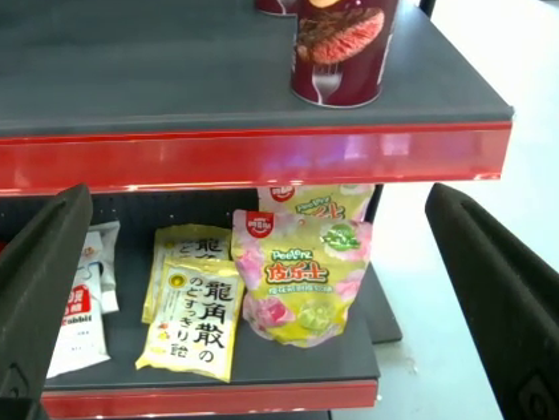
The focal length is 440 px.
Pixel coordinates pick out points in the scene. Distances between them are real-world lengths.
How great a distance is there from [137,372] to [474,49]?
2438mm

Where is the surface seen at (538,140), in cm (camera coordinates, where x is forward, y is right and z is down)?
(199.0, 107.2, -29.1)

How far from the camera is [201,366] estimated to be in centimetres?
58.3

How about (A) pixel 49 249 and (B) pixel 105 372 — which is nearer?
(A) pixel 49 249

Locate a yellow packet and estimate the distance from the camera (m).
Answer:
(206, 302), 0.645 m

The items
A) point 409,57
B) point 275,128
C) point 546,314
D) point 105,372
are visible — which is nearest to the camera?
point 546,314

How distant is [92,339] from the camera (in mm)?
590

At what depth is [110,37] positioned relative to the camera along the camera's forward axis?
1.254 ft

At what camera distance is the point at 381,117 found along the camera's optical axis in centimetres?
29.8

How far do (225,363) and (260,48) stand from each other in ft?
1.366

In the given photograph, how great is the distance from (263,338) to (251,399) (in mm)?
85

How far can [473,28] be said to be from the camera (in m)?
2.570

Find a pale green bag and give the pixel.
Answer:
(311, 273)

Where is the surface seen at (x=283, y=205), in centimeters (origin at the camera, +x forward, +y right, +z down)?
(55.7, 0.3, -0.5)

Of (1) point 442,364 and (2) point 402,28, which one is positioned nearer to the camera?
(2) point 402,28

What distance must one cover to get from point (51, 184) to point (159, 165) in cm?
7.4

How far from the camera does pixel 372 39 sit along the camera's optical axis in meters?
0.270

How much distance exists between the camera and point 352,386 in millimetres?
622

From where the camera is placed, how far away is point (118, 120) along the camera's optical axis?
0.277m
